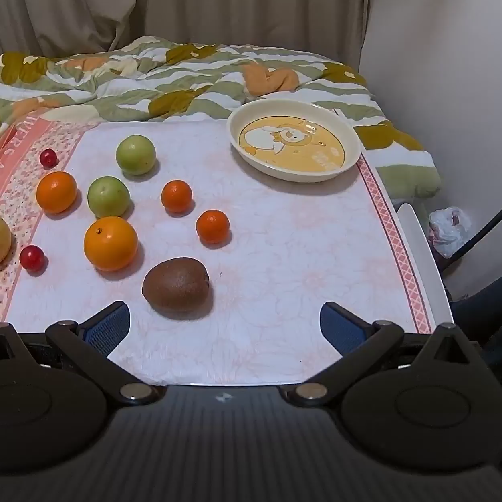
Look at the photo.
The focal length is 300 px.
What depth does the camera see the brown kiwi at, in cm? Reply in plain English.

It's roughly 26.1 centimeters from the lens.

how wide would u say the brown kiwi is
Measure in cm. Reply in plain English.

Maybe 6.3 centimeters.

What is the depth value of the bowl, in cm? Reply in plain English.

Looks like 43.7 centimeters.

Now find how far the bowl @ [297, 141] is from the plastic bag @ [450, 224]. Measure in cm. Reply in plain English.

approx 60.7 centimeters

